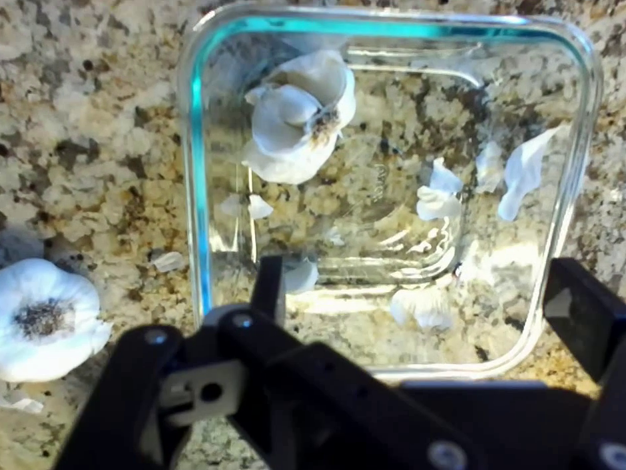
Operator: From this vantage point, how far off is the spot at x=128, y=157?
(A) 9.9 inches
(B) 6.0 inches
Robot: (A) 9.9 inches
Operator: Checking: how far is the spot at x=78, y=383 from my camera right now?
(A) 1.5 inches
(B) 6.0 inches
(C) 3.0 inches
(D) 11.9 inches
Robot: (D) 11.9 inches
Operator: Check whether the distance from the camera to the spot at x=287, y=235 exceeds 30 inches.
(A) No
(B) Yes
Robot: (A) No
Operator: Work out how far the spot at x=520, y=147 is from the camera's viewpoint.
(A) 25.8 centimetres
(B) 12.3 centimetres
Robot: (A) 25.8 centimetres
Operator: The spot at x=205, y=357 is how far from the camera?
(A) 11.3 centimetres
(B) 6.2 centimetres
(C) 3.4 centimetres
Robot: (A) 11.3 centimetres
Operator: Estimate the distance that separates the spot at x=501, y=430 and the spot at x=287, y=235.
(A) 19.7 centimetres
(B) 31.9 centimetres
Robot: (A) 19.7 centimetres
